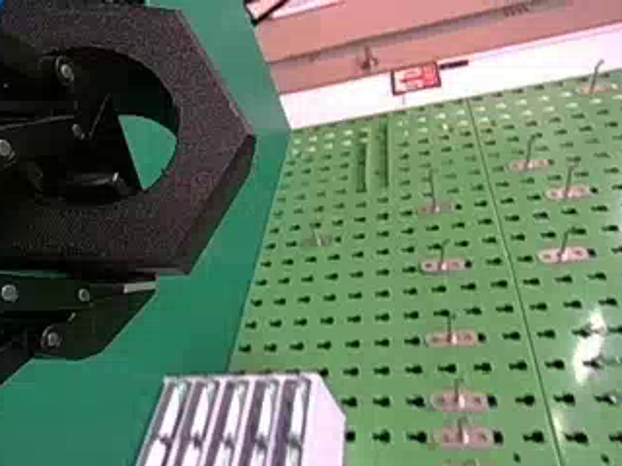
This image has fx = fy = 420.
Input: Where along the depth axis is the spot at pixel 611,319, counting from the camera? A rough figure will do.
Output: 602 mm
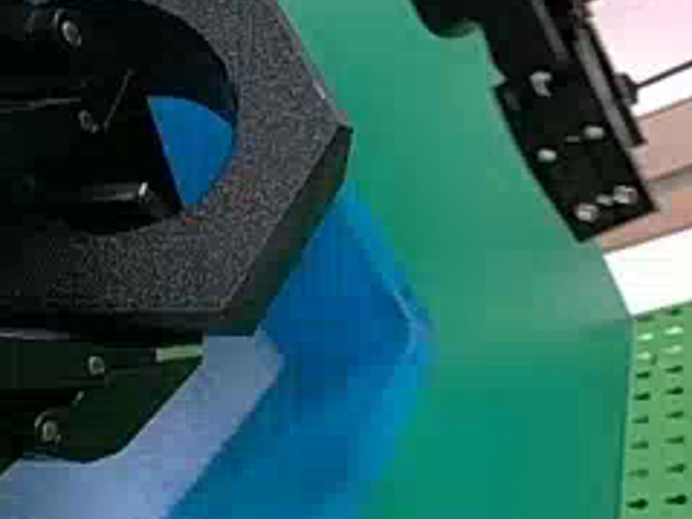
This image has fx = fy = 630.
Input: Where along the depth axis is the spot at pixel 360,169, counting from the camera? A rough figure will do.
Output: 510 mm
